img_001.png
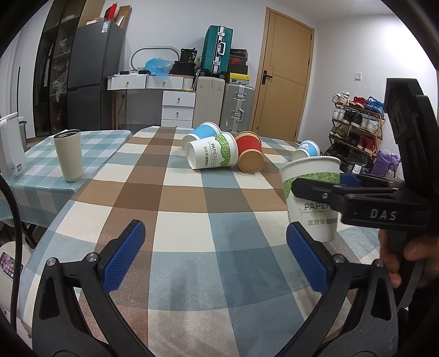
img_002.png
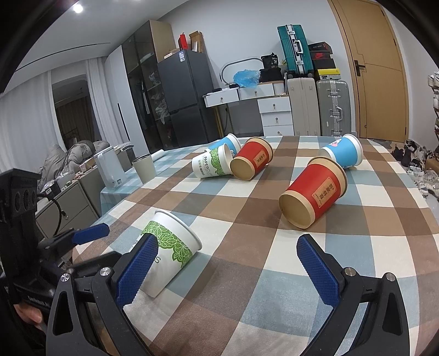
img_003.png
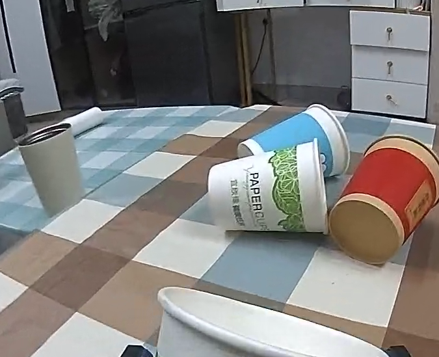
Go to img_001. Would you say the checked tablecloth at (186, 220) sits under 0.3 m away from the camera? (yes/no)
yes

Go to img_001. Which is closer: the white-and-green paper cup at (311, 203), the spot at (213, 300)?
The spot at (213, 300), by the look of it.

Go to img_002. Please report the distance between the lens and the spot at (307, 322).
That's 0.09 m.

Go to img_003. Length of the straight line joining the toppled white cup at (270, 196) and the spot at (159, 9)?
They're about 2.10 m apart.

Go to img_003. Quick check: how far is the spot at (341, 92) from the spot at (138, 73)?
My estimate is 1.20 m.

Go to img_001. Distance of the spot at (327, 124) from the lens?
Its depth is about 1.99 m.

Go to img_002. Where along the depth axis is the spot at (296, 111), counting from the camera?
It's about 1.53 m away.

